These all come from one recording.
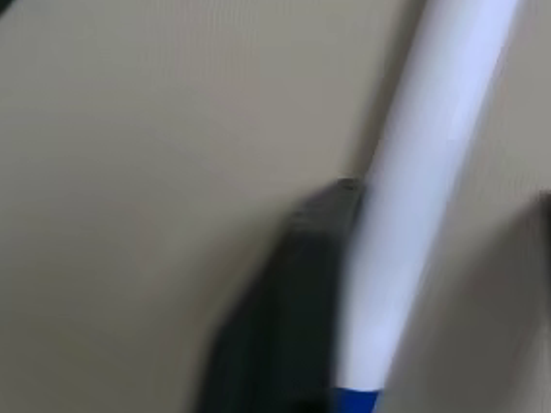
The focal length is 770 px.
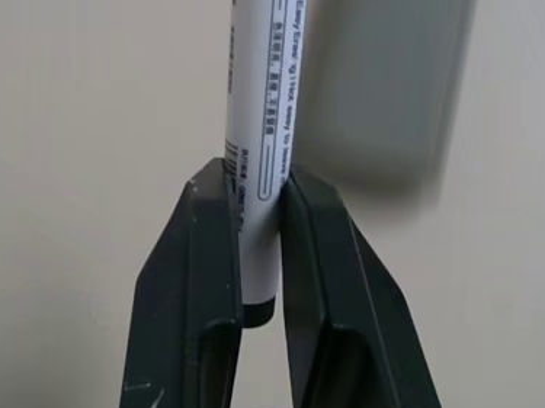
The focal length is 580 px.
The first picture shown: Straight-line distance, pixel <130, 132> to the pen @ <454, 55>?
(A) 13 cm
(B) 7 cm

(B)

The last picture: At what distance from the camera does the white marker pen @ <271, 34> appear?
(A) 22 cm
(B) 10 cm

(B)

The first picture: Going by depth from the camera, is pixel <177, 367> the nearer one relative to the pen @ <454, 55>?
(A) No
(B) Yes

(A)

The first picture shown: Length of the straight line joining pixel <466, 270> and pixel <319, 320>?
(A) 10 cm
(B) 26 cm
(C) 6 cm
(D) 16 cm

(C)

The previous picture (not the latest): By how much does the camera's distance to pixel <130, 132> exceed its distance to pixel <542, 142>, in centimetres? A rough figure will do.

3 cm

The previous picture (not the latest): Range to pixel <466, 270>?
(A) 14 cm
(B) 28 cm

(A)

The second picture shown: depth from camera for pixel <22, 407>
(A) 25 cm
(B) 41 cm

(A)

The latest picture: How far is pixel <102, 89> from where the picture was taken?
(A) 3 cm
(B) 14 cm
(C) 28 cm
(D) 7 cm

(C)

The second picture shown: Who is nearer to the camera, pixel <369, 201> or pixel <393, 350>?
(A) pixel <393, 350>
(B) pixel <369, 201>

(A)

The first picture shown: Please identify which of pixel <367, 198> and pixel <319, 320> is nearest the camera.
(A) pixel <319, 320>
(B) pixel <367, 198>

(A)

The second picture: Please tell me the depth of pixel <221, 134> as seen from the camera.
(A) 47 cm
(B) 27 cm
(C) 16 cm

(B)

